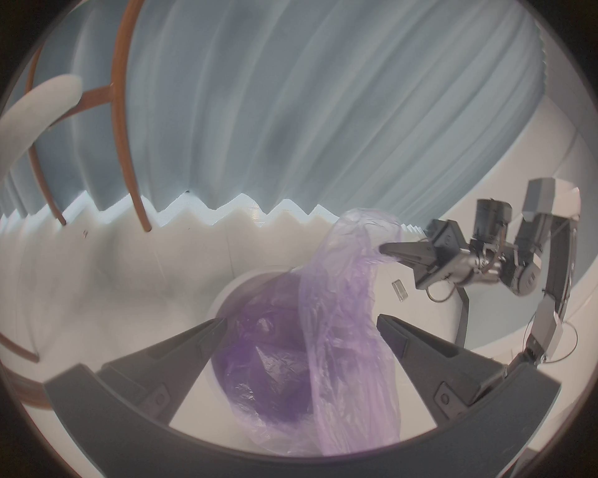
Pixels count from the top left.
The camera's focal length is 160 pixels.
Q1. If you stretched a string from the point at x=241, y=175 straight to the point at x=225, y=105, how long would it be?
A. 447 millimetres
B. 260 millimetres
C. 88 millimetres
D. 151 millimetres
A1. B.

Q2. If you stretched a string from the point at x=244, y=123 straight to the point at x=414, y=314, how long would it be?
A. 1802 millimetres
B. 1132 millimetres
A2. B.

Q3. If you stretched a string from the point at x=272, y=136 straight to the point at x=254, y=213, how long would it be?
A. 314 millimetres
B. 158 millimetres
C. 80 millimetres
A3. A.

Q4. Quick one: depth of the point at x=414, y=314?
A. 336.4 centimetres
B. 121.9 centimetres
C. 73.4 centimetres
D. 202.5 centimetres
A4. C.

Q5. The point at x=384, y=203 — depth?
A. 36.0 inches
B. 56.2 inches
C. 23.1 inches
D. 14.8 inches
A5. A.

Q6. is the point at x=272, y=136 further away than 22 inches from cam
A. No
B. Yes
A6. A.

